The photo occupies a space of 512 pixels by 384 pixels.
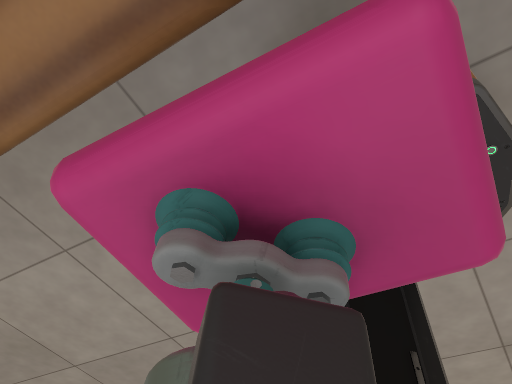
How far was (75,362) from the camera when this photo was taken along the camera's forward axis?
1.85 meters

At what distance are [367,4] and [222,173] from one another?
69 millimetres

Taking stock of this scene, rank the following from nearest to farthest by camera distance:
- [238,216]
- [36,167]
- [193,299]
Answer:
[238,216] → [193,299] → [36,167]

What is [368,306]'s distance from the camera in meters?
0.66

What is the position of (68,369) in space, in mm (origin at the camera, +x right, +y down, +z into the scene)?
(-920, 871, 1904)

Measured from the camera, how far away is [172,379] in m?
0.09

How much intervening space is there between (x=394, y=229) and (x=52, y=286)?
63.86 inches

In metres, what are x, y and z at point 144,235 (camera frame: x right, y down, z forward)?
(-0.046, 0.018, 0.158)

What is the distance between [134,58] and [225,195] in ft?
0.34

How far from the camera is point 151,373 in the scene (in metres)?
0.10

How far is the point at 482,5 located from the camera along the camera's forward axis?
794mm

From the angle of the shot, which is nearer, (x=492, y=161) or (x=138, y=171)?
(x=138, y=171)

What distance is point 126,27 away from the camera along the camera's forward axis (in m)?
0.19

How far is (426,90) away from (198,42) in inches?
33.37

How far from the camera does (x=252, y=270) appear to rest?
13.0cm

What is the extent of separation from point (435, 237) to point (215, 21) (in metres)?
0.82

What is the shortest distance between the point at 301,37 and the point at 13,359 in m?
2.29

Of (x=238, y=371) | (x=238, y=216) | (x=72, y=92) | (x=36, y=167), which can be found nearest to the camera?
(x=238, y=371)

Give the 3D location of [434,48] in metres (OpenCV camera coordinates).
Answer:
(0.049, -0.039, 0.106)

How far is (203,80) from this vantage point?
0.94 metres

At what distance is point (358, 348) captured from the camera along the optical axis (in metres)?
0.07

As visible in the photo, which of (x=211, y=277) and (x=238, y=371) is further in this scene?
(x=211, y=277)
